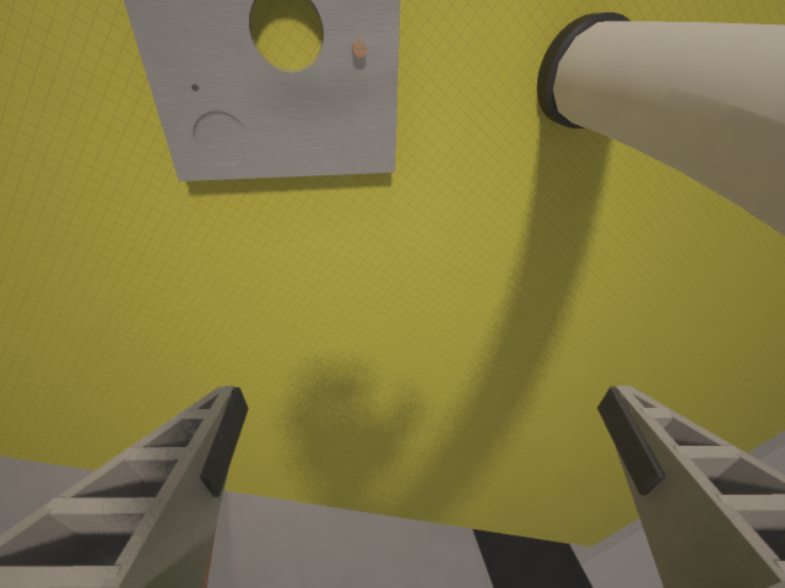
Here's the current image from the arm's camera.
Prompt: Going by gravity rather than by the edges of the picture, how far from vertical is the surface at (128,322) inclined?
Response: 90°

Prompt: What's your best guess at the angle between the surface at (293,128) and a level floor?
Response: 0°

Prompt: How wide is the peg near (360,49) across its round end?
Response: 1.0 cm

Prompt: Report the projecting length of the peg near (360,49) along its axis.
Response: 1.0 cm

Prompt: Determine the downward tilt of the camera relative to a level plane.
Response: 53°

